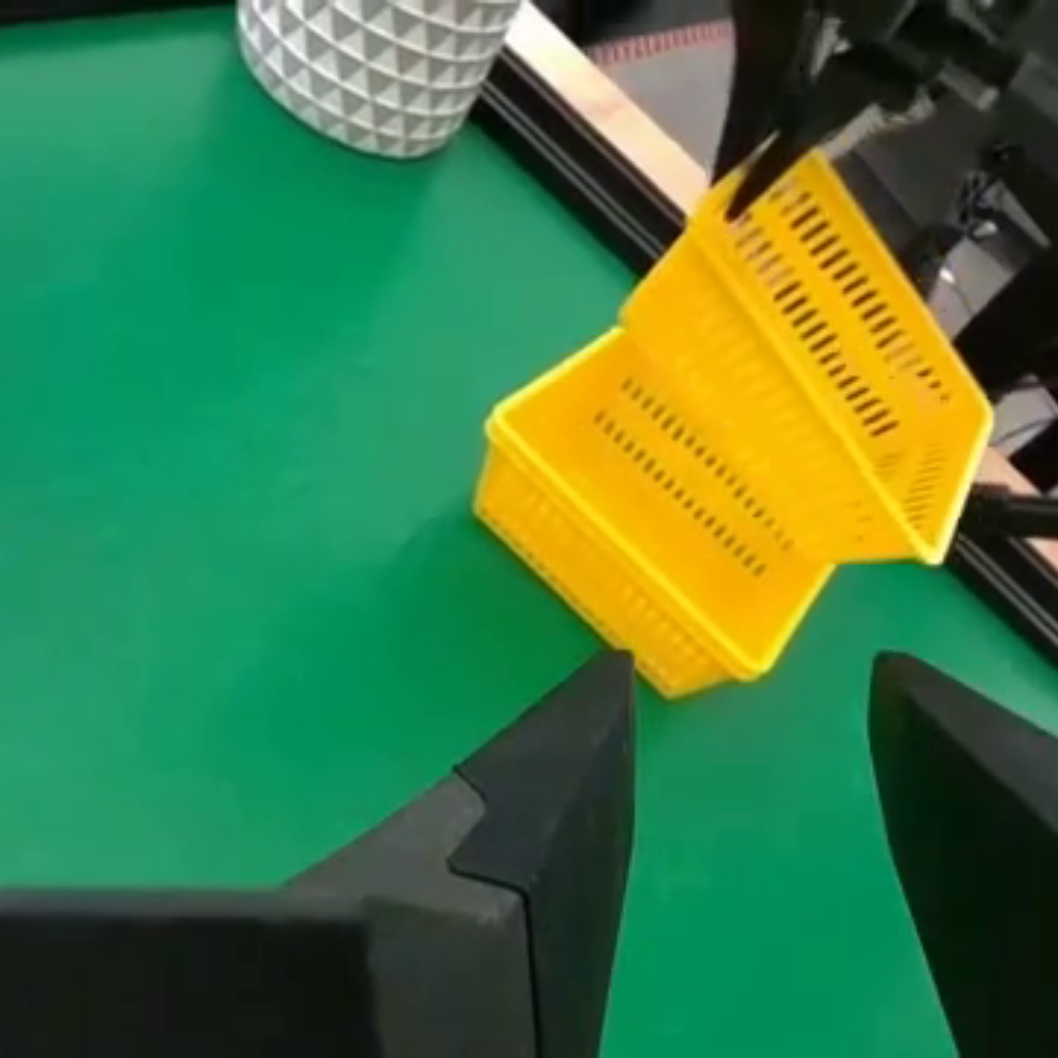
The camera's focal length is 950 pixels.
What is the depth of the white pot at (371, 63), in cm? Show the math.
Real size ≈ 12.2 cm
Opposite edges: (254, 79), (483, 79)
Size in the image = 483 − 254 = 229 px
Distance from the camera = focal length × real size / size in the image = 950 × 12.2 / 229 = 50.6 cm
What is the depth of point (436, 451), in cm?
44.5
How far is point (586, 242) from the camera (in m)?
0.605
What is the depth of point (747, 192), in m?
0.342
